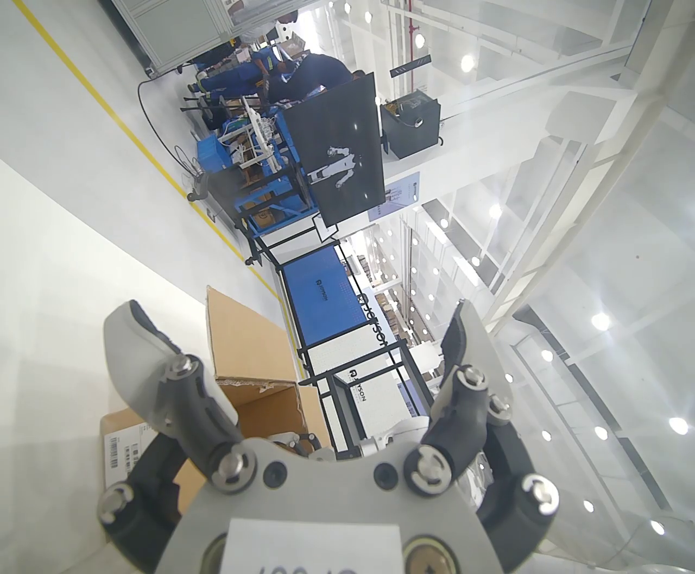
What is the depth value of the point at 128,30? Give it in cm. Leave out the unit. 220
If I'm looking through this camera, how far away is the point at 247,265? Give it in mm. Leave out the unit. 3007
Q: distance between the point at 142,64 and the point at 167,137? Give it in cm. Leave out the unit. 83
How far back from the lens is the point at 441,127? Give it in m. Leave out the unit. 3.64
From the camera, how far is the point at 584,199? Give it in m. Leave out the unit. 5.09
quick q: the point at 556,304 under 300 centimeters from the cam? no
